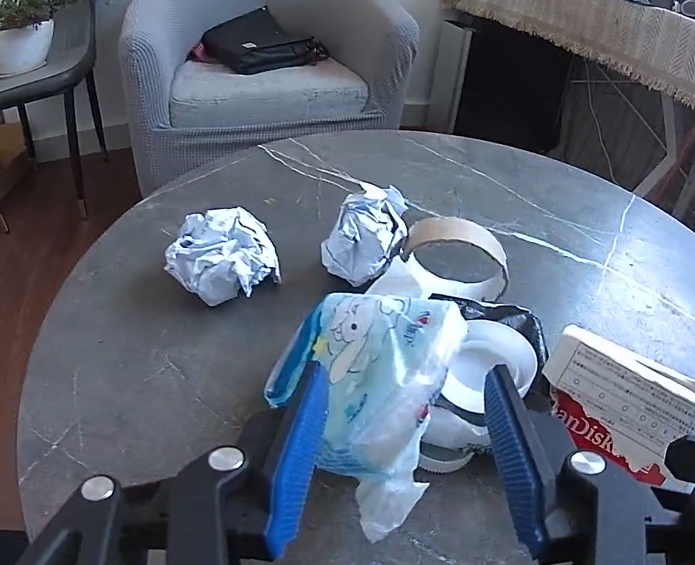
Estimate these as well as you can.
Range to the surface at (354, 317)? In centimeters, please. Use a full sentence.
The surface at (354, 317) is at a depth of 15.6 cm.
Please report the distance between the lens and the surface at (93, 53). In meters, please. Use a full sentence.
The surface at (93, 53) is at a depth of 1.103 m.
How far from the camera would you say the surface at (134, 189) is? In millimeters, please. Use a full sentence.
The camera is separated from the surface at (134, 189) by 1293 mm.
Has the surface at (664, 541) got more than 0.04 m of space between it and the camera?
Yes.
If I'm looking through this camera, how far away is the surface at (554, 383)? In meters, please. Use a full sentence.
The surface at (554, 383) has a depth from the camera of 0.148 m.
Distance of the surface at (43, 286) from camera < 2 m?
Yes.
